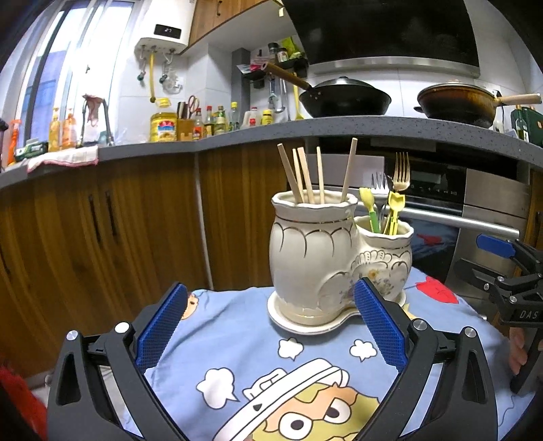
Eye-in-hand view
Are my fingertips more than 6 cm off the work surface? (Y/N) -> Y
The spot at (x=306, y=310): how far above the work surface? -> Approx. 4.1 cm
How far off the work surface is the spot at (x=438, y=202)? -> Approx. 13.0 cm
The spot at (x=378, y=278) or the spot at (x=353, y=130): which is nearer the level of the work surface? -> The spot at (x=378, y=278)
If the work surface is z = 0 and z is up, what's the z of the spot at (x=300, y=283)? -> Approx. 7.9 cm
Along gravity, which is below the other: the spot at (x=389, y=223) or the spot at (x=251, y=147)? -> The spot at (x=389, y=223)
